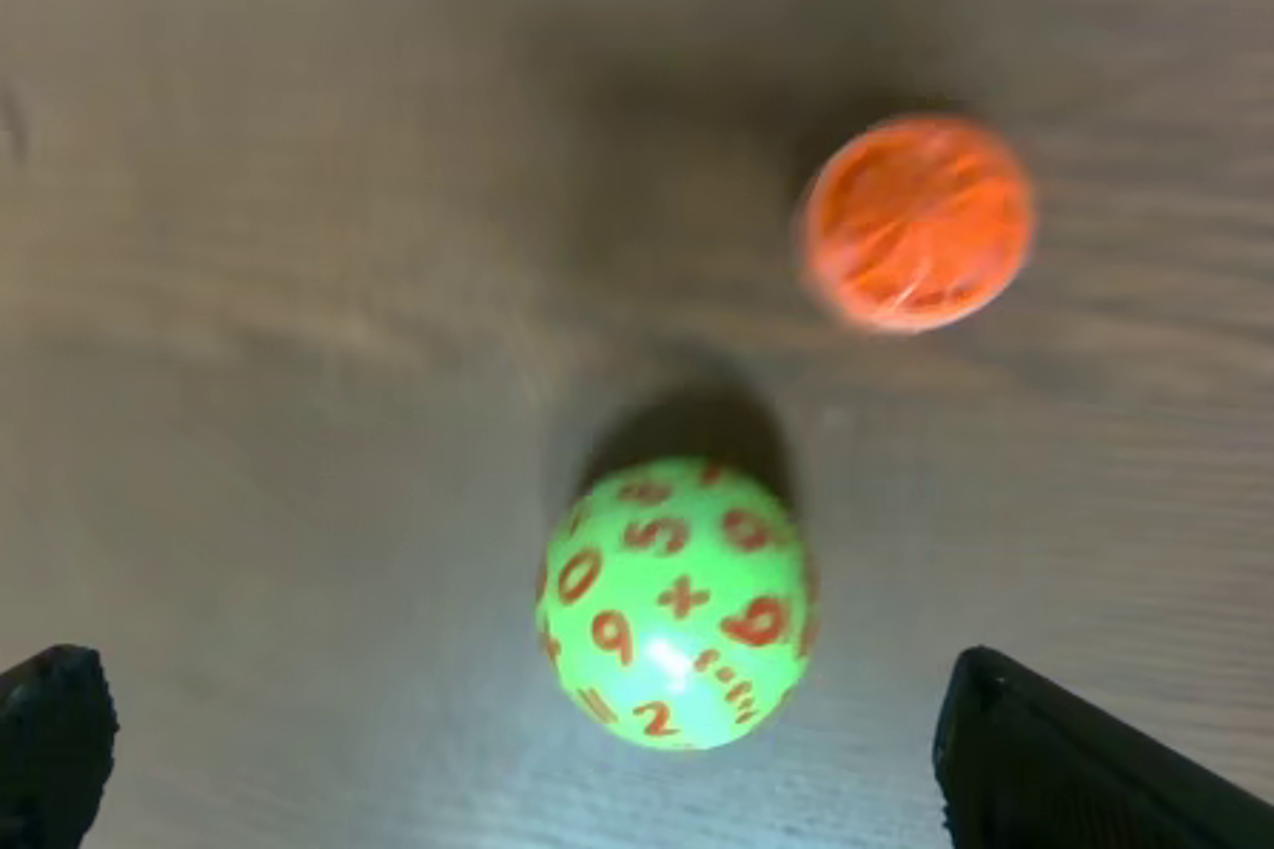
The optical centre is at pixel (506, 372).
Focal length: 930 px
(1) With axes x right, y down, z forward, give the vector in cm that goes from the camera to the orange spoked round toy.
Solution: (10.0, -3.8, 22.5)
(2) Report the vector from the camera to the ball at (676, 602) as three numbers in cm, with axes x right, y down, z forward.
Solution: (3.5, 4.8, 19.2)
